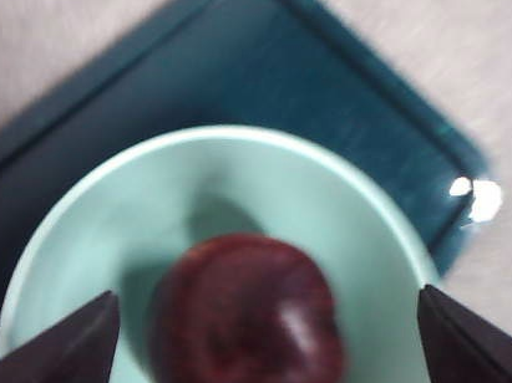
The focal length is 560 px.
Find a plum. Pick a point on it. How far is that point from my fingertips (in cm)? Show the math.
Where the fingertips would meet: pixel (275, 304), depth ~ 12.3 cm
Plum: pixel (247, 337), depth ~ 15.7 cm
Forward = object depth - fingertip depth = 15.7 - 12.3 = 3.4 cm
Right of the fingertips ~ -0.8 cm
Down from the fingertips ~ 1.7 cm
Straight-line distance = sqrt(forward**2 + right**2 + down**2) = sqrt(3.4**2 + (-0.8)**2 + 1.7**2) = 3.9 cm
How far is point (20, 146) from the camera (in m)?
0.21
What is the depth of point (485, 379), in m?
0.09
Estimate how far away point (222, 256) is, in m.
0.17
